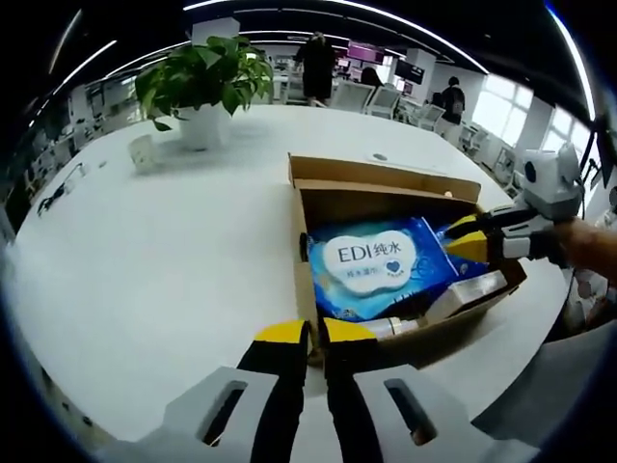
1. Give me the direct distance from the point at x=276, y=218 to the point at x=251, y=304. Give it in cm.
13.7 cm.
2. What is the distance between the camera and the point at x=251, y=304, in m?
0.200 m.
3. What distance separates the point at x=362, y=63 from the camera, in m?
2.470 m.
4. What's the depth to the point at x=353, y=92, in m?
1.691 m.
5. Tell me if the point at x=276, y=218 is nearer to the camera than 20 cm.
Nope.
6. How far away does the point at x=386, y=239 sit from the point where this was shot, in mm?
232 mm.
